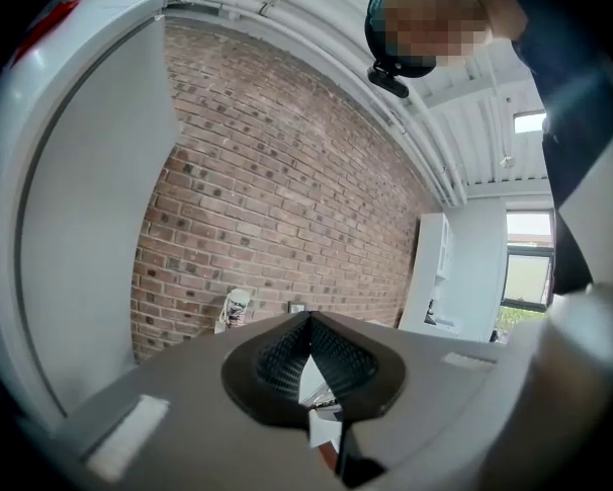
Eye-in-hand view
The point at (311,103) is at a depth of 74.5 cm.
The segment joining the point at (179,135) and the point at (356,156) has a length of 105.0 cm.
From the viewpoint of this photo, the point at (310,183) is 79.6 cm away.
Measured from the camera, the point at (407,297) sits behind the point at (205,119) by 103.4 cm.
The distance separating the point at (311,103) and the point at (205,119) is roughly 63.5 cm.
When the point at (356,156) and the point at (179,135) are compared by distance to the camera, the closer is the point at (179,135).
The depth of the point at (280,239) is 74.2 cm.
